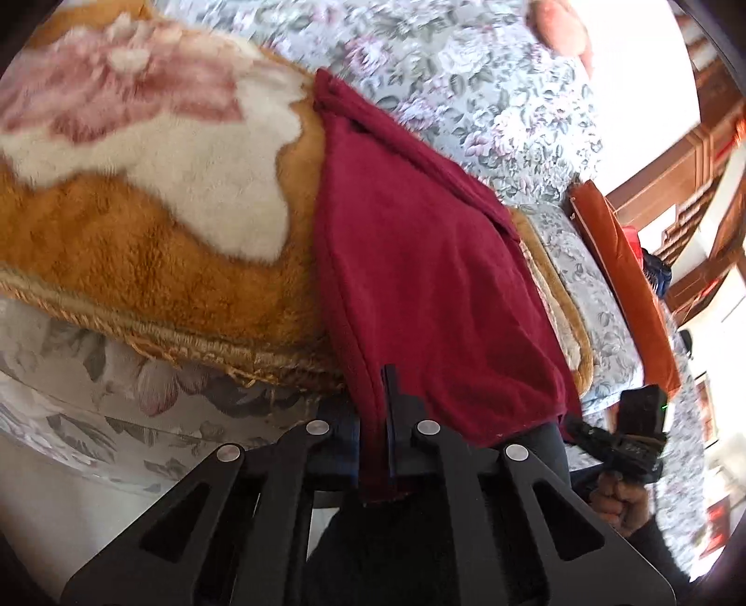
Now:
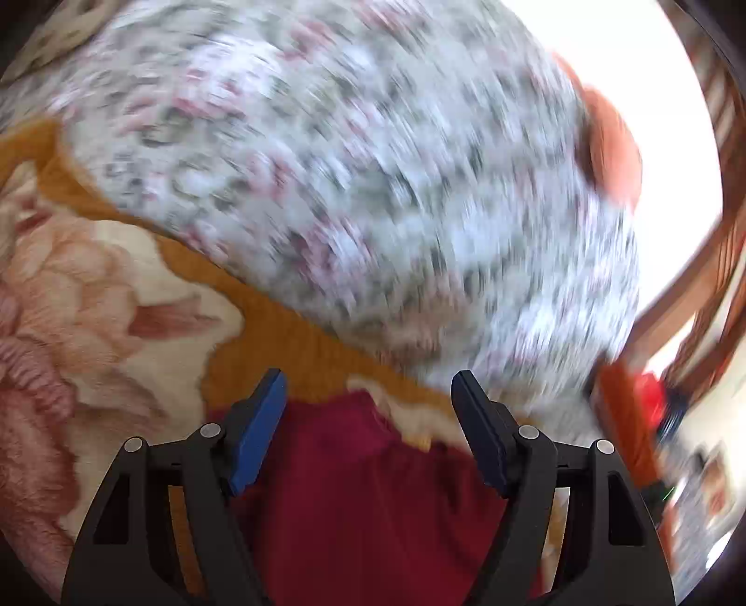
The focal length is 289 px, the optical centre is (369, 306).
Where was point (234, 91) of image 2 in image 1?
out of view
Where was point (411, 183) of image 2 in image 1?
[410, 23]
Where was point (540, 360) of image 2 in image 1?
[518, 158]
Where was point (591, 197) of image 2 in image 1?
[542, 49]
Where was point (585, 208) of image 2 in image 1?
[538, 55]
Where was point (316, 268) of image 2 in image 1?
[355, 62]
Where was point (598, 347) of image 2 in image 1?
[570, 170]
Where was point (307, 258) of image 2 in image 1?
[349, 57]
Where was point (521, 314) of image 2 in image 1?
[495, 115]
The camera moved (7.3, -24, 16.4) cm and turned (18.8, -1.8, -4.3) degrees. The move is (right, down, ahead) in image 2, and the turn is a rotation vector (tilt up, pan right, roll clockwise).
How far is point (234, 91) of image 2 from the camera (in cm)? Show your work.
In image 1: out of view, so can't triangulate
Estimated depth ≈ 22.9 cm
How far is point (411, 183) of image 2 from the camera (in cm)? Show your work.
In image 1: (410, 23)
Lens distortion: too large to triangulate
Estimated depth ≈ 32.3 cm
